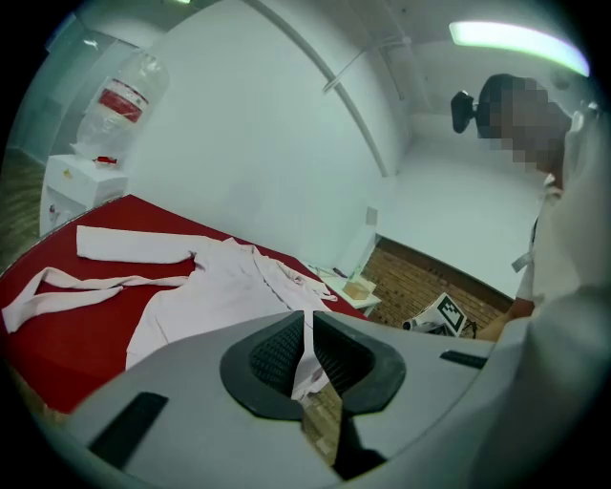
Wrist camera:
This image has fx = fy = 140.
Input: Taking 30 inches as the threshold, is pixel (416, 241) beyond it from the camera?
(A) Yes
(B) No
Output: A
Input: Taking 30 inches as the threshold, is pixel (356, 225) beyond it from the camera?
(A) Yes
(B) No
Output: A
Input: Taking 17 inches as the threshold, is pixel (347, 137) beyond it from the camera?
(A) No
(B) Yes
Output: B
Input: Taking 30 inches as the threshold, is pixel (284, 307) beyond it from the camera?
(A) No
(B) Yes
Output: A
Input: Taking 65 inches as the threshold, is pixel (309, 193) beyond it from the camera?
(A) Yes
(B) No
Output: B
